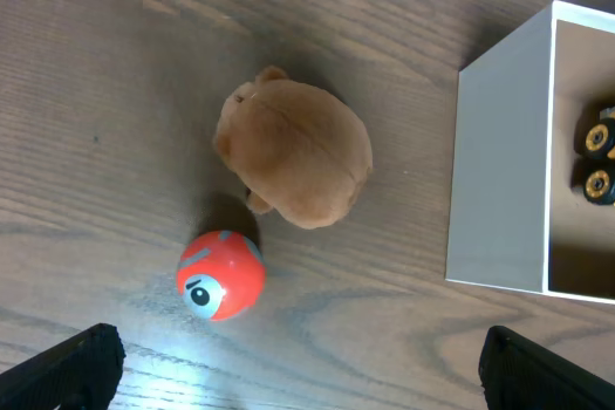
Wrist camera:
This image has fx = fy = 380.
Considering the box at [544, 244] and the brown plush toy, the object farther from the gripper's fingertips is the box.
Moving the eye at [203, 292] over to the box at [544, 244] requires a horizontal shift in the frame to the right.
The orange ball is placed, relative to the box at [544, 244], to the left in this shot.
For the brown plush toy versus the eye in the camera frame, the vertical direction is up.
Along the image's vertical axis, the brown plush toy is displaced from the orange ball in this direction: up.
